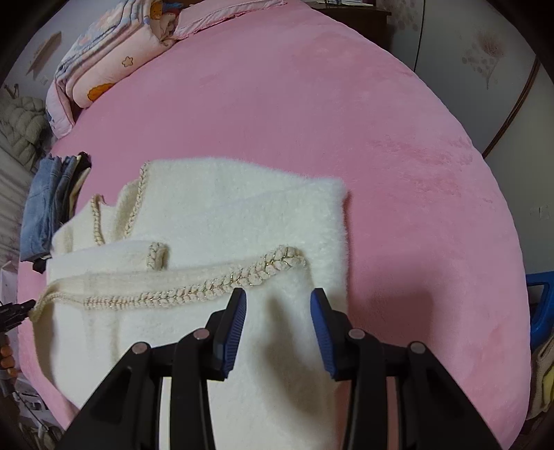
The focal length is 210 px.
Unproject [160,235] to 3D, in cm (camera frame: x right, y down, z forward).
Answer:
(-14.1, -0.3, 22.5)

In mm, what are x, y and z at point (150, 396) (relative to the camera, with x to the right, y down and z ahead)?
(-43, 54, 46)

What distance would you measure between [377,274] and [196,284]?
16.4 centimetres

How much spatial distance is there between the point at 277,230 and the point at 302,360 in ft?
0.360

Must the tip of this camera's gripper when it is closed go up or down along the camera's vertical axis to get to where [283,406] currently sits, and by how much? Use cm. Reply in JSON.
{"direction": "down", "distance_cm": 9.7}

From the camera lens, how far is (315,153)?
0.748 ft

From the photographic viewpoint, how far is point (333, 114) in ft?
0.804

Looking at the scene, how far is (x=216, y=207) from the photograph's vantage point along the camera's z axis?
0.217m

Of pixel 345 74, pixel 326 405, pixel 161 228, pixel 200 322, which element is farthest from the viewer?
pixel 345 74

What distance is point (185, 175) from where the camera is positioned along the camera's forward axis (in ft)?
0.805

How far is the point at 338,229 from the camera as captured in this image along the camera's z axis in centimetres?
17.0

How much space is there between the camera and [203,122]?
29.2 cm

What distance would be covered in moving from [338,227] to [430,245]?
99mm

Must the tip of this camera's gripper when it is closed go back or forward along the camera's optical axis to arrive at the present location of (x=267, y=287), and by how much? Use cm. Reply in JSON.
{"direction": "forward", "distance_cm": 4.0}

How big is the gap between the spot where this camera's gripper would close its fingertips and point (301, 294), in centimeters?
3.6

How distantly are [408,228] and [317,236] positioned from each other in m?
0.095

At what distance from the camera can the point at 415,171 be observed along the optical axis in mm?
198

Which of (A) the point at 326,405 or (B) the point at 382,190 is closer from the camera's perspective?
(A) the point at 326,405

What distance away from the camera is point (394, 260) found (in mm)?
171

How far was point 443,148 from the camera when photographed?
201 millimetres

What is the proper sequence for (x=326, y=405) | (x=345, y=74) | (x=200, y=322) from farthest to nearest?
(x=345, y=74) → (x=200, y=322) → (x=326, y=405)

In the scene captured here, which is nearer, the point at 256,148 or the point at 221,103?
the point at 256,148

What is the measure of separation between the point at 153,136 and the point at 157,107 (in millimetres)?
127

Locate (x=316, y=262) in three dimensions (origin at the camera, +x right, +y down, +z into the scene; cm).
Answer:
(3.1, 2.0, 16.6)

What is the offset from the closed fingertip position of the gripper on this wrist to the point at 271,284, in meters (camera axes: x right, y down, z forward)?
(-0.007, 0.001, 0.040)

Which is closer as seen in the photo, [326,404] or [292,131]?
[326,404]

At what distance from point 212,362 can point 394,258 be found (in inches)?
6.68
